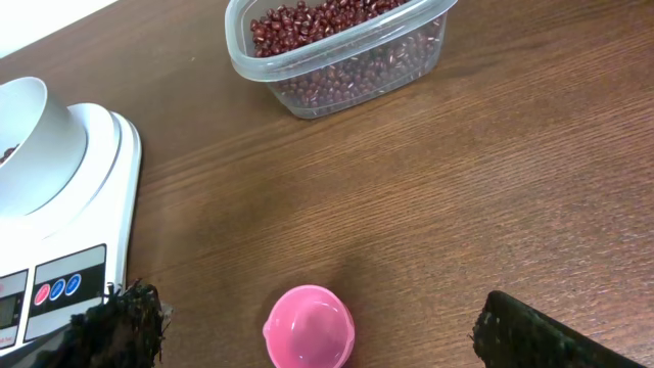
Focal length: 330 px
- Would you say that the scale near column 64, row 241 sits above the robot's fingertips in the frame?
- Yes.
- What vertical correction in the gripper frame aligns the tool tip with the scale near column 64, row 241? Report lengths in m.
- For the arm to point straight at the scale near column 64, row 241, its up/down shift in the gripper's own frame is 0.077 m down.
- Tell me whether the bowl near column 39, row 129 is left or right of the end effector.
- That's left.
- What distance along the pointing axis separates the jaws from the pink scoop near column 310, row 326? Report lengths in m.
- 0.064 m or so.
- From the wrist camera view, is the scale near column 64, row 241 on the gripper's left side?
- yes
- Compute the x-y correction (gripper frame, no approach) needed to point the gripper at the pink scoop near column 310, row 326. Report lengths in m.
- Shift 0.008 m to the left and 0.079 m down.
